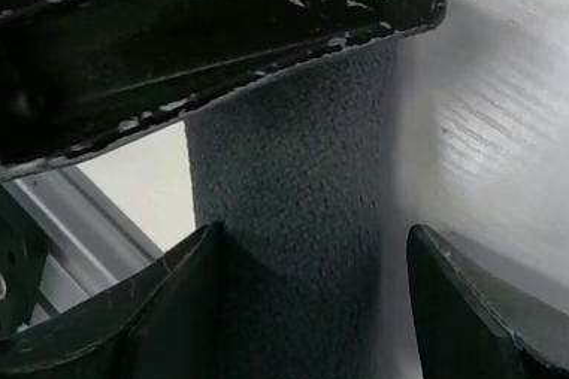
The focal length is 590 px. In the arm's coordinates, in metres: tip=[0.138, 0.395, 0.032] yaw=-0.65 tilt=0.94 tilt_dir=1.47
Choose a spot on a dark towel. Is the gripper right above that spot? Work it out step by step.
Dark towel: at (297, 205)
Spot straight below the gripper: (315, 239)
Offset right in the picture ≈ 0.004 m
Offset up in the picture ≈ 0.011 m
Picture right, in the arm's axes = (cos(yaw), sin(yaw)) = (cos(-0.65), sin(-0.65)) = (0.796, -0.605)
Picture up, in the arm's axes = (-sin(yaw), cos(yaw)) = (0.605, 0.796)
Move = offset right × picture right + offset up × picture up = 0.004 × (0.796, -0.605) + 0.011 × (0.605, 0.796) = (0.010, 0.006) m
Target = tip + move = (0.138, 0.395) + (0.010, 0.006) = (0.148, 0.401) m
Length of the move = √(0.010² + 0.006²) = 0.012 m
Lined up (within 0.02 m)? 0.012 < 0.02, so yes
